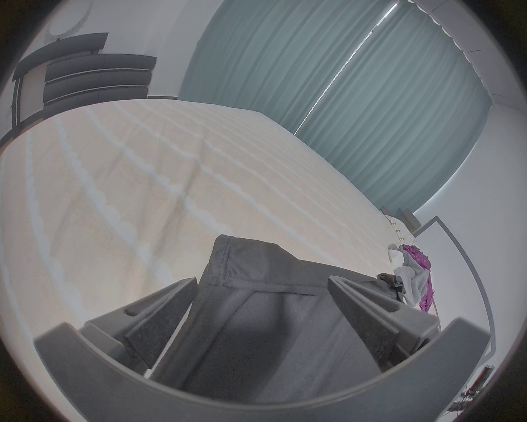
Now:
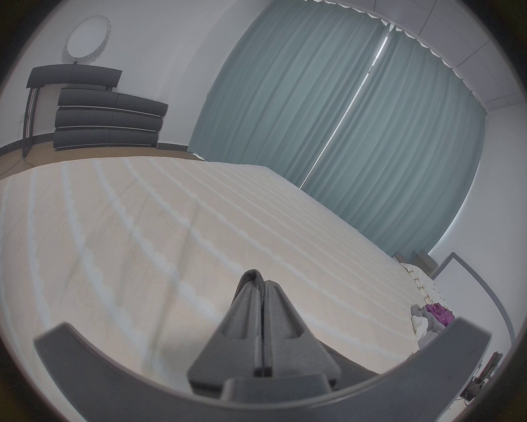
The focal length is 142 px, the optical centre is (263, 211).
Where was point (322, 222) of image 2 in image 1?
[311, 160]
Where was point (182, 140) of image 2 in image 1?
[171, 91]
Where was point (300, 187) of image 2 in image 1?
[294, 134]
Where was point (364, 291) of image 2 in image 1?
[343, 211]
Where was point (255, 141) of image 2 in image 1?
[249, 89]
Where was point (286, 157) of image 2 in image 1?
[281, 105]
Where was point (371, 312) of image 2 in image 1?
[348, 225]
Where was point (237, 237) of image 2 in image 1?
[239, 150]
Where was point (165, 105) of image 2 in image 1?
[154, 58]
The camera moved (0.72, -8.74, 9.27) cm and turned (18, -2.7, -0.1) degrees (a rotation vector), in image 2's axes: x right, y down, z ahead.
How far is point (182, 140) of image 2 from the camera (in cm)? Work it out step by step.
Match in image 1: (171, 91)
Lens distortion: too large to triangulate
Estimated depth ~ 165.5 cm
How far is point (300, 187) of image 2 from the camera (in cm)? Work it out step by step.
Match in image 1: (294, 134)
Lens distortion: too large to triangulate
Estimated depth ~ 139.8 cm
